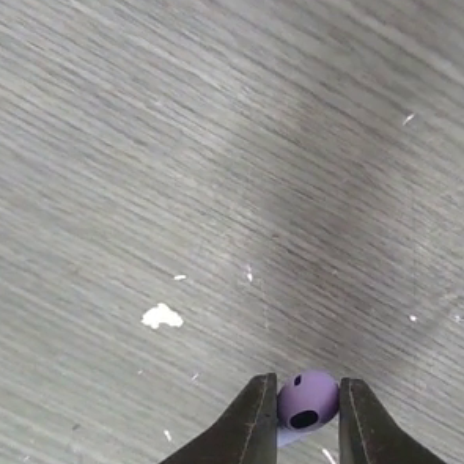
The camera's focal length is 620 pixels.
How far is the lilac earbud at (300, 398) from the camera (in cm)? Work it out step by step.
Real size ≈ 1.3 cm
Opposite edges: (291, 379), (316, 429)
Apparent size = √((316 − 291)² + (429 − 379)²) = 56 px
Depth = focal length × real size ÷ apparent size = 620 × 1.3 ÷ 56 = 14.4 cm
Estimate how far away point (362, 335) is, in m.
0.17
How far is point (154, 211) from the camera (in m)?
0.16
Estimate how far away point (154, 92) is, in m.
0.15
